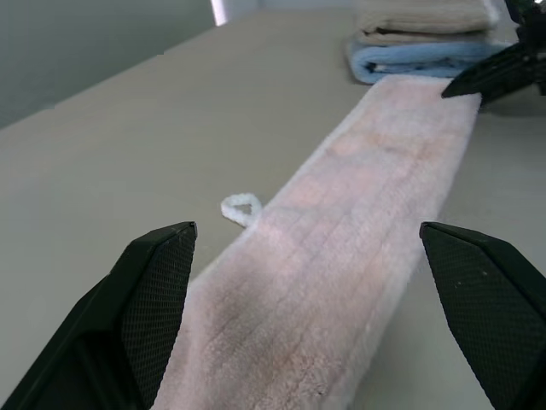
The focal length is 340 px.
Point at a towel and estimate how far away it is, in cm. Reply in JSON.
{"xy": [285, 318], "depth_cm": 17.4}
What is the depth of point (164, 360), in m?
0.076
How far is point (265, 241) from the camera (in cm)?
21.5
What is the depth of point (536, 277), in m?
0.066
